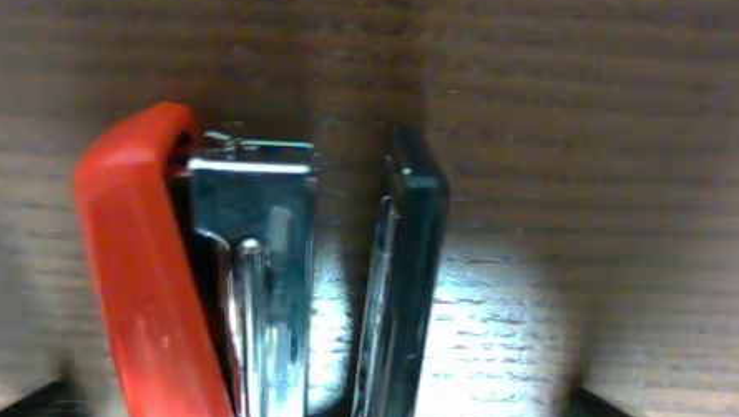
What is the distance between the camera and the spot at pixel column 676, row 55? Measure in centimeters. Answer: about 7.0 centimeters
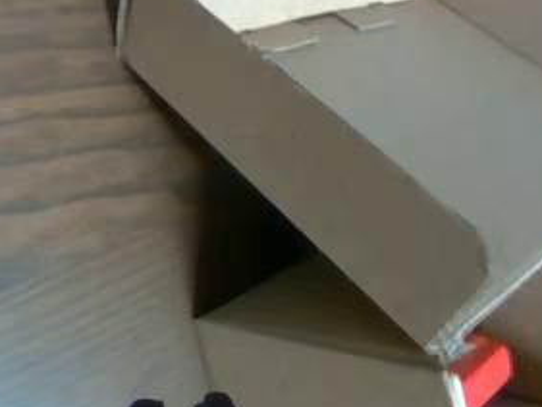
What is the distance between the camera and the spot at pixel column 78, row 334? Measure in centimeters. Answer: about 19.6 centimeters
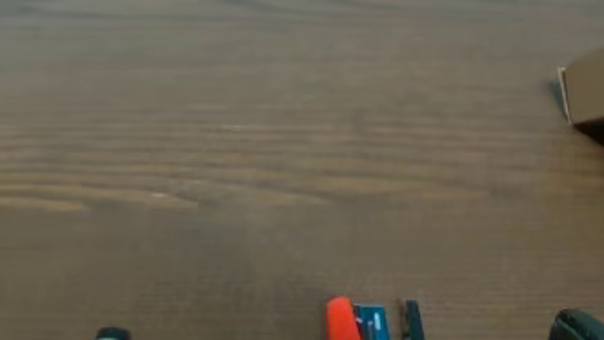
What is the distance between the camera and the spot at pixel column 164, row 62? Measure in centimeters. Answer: about 43.4 centimeters
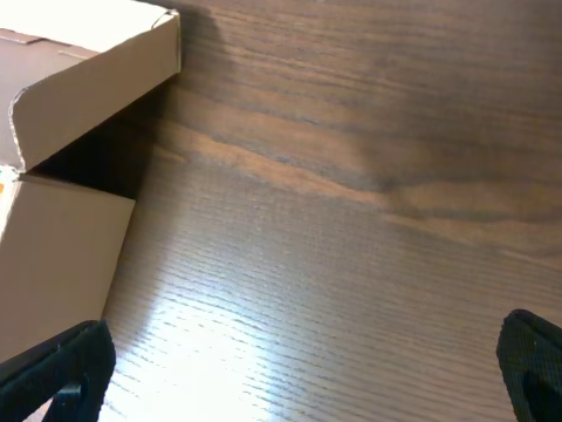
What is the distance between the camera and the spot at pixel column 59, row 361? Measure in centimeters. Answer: about 7.4 centimeters
